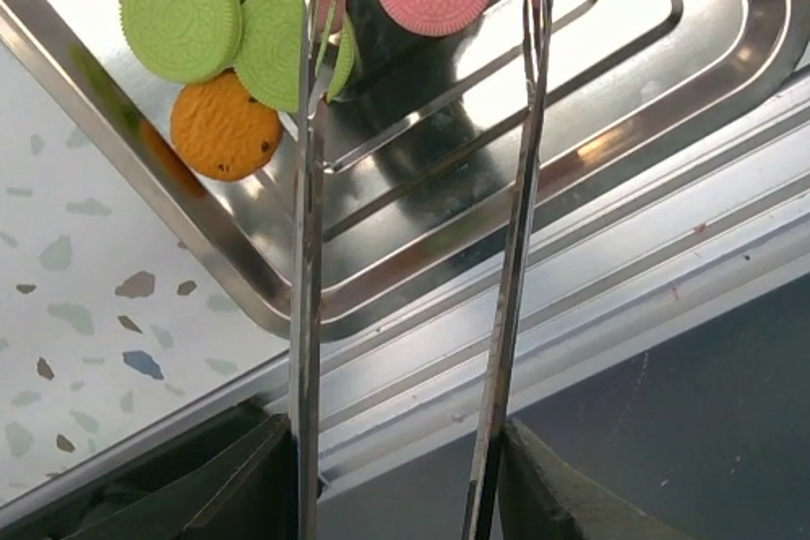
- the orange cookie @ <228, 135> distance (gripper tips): 15.5 cm
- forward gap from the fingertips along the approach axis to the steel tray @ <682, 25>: 16.3 cm
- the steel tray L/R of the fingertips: Right
